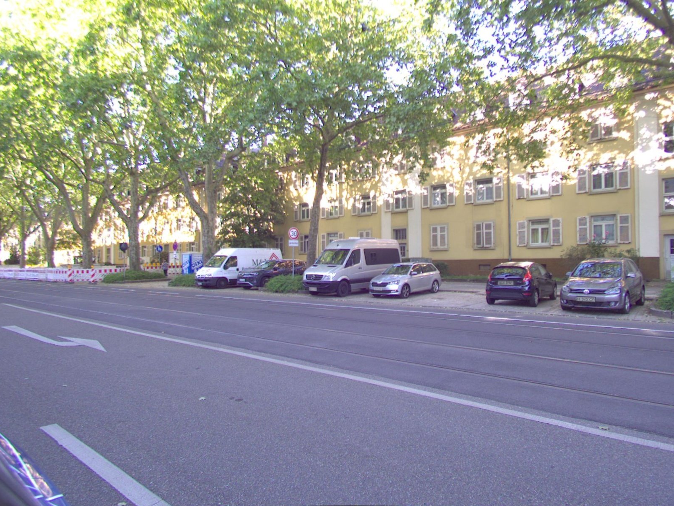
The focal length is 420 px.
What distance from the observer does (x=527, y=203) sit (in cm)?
2592

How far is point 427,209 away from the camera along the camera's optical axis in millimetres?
30537

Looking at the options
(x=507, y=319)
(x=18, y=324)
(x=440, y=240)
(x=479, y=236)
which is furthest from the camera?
(x=440, y=240)

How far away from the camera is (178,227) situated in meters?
53.2

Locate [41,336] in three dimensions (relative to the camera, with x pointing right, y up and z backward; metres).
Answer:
(-6.04, -1.66, -8.86)

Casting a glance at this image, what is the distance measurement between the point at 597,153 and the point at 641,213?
408cm

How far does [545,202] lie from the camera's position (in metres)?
25.2

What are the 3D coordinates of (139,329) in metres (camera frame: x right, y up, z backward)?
(-4.38, -1.65, -9.52)

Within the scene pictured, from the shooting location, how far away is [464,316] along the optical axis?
1075cm

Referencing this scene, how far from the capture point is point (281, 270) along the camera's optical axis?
24.5 metres

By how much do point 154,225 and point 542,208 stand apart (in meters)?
48.2

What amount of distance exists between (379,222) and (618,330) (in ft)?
84.0

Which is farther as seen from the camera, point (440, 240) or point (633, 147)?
point (440, 240)

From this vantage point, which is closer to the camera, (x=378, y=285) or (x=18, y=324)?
(x=18, y=324)

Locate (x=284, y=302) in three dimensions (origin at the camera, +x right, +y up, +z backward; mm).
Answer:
(-2005, -1829, -16143)

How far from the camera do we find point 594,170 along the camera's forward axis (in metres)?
23.9

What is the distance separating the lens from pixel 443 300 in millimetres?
16615

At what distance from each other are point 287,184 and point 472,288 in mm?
24172

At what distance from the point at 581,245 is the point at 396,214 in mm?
12930

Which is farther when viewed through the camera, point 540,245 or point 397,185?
point 397,185

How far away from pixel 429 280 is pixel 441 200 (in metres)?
12.8

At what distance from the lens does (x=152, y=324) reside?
10226 millimetres

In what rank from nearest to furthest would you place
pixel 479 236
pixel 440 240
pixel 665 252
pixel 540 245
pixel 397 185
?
pixel 665 252, pixel 540 245, pixel 479 236, pixel 440 240, pixel 397 185
